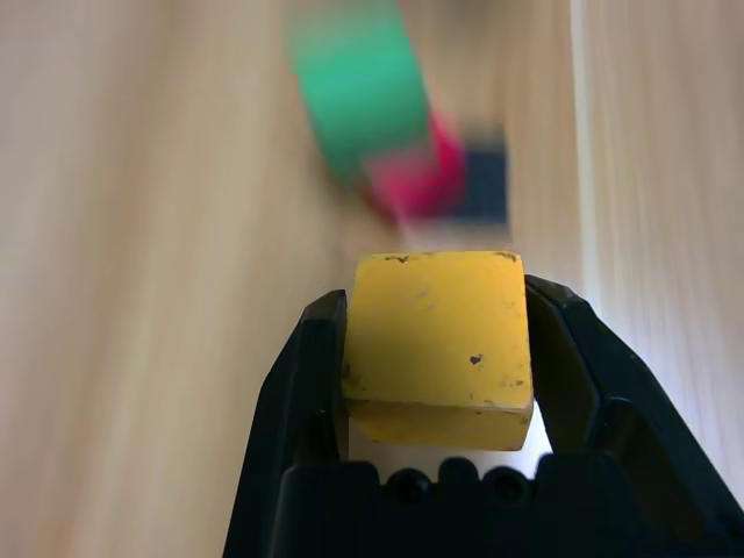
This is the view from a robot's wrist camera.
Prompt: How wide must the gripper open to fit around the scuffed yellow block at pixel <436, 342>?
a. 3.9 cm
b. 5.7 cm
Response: a.

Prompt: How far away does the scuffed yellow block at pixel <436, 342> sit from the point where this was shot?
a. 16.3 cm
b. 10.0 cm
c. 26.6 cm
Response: b.

